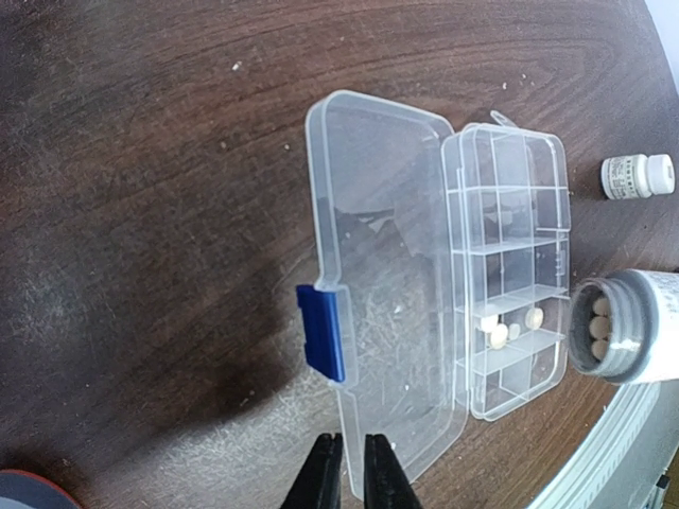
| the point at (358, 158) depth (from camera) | 4.7in |
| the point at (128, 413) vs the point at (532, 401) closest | the point at (128, 413) |
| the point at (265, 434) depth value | 4.7in |
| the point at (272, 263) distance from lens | 4.5in |
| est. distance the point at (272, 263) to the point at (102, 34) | 4.0in |
